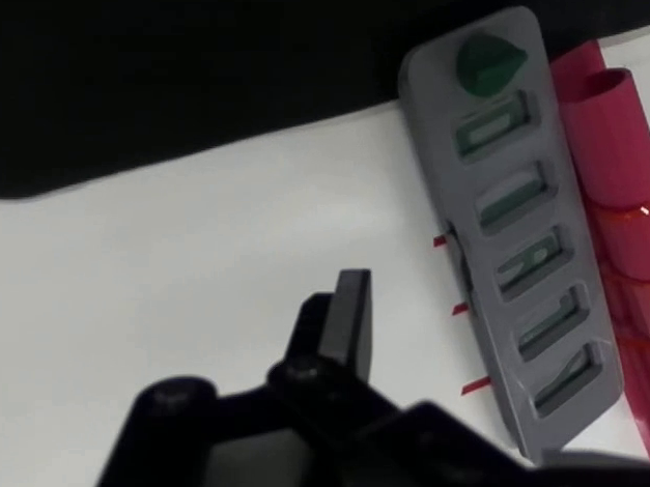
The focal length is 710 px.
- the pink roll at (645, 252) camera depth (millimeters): 229
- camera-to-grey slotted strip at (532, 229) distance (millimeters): 221
